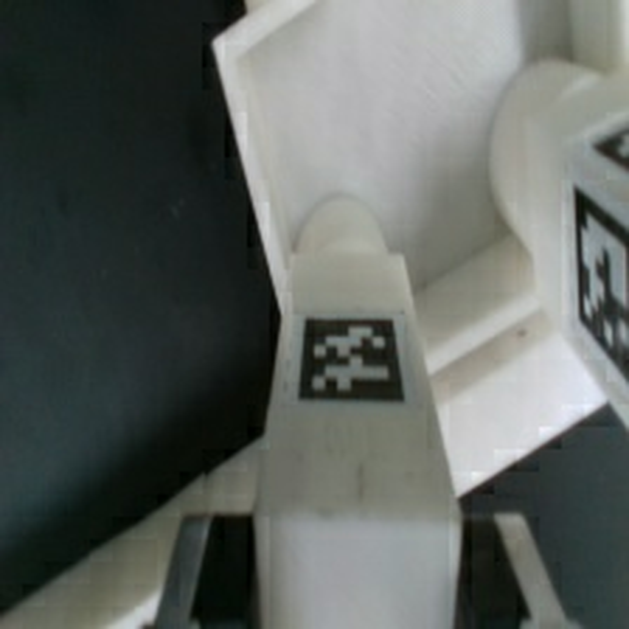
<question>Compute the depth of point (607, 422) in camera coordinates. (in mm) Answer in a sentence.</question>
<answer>Seen from the camera, point (607, 422) lies at a depth of 172 mm.</answer>
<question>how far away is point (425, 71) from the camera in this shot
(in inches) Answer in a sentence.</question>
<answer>The camera is separated from point (425, 71) by 5.5 in.</answer>
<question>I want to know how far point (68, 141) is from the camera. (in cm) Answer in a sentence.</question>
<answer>The depth of point (68, 141) is 13.9 cm.</answer>
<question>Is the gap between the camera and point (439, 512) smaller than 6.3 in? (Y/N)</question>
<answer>Y.</answer>
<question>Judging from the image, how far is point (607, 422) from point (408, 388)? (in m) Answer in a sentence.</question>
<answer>Measured point to point, point (607, 422) and point (408, 388) are 0.133 m apart.</answer>
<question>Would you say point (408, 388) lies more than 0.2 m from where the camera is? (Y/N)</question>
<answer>N.</answer>
